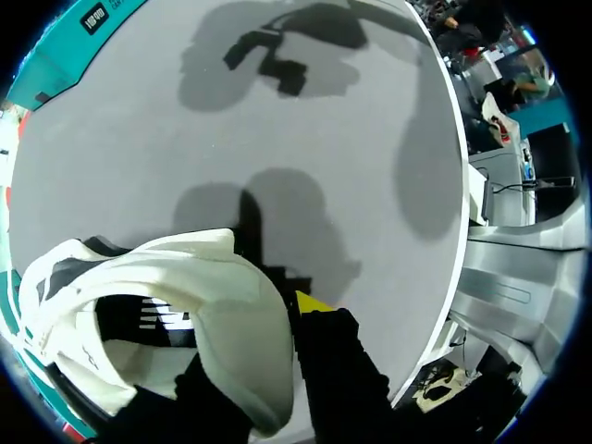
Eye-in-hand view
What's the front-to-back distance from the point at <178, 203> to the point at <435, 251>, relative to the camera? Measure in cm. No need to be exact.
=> around 5 cm
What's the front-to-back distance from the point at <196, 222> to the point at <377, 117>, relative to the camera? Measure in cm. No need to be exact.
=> around 2 cm
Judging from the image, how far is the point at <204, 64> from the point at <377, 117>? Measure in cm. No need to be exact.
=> around 19 cm
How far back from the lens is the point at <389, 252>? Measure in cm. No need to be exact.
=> around 17 cm
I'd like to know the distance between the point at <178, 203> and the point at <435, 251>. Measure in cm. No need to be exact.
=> around 28 cm
